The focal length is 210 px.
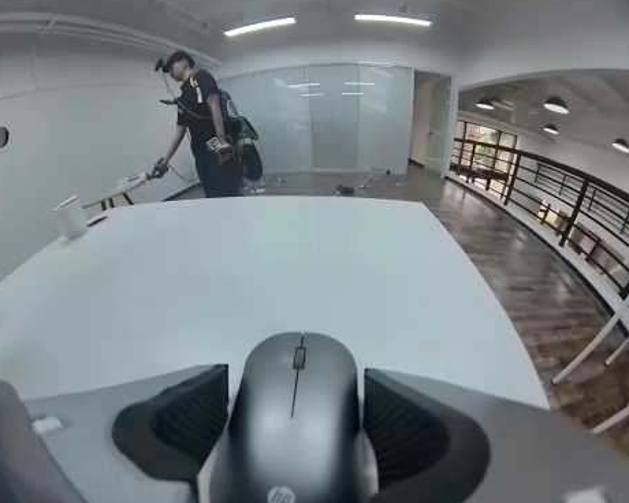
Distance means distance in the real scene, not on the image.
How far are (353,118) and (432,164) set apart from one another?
2072 millimetres

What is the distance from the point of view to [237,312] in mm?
143

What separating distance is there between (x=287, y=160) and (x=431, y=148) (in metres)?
3.229

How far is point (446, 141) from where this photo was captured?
3685 mm

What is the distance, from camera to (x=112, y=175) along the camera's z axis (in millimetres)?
1923

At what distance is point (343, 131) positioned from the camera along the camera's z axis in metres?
3.898

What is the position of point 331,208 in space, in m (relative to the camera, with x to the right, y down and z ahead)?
(0.025, -0.063, 0.304)

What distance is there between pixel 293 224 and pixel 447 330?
20.1cm

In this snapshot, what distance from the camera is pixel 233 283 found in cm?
17.0

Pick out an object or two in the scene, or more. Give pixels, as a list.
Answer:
- person (198, 123)
- dark grey computer mouse (290, 451)

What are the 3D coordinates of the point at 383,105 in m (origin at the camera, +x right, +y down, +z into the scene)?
(1.354, -2.822, 3.566)

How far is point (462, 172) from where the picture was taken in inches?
172.30

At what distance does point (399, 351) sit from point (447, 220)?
242.7 centimetres

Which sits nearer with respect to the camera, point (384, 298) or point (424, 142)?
point (384, 298)

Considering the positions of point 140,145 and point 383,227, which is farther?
point 140,145

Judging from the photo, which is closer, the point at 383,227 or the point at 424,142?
the point at 383,227

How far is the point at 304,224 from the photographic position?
0.261m

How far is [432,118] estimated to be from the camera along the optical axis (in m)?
3.951
